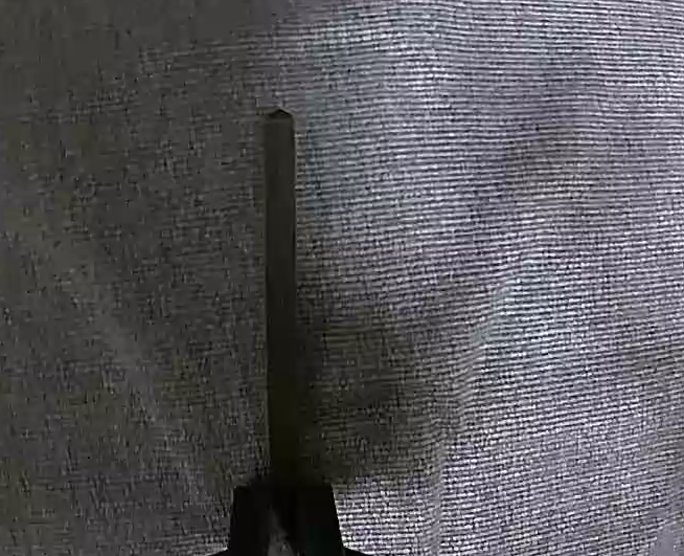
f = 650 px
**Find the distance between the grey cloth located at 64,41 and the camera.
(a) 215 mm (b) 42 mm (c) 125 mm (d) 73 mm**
(c) 125 mm

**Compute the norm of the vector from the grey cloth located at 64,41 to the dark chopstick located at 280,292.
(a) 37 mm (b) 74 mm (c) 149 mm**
(b) 74 mm

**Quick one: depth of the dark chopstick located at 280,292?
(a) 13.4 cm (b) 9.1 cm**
(a) 13.4 cm

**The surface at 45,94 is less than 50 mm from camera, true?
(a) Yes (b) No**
(b) No

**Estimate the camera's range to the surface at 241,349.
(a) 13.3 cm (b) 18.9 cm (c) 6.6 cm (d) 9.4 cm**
(a) 13.3 cm

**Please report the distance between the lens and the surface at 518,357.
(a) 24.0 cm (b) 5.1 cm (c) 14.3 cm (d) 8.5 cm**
(c) 14.3 cm

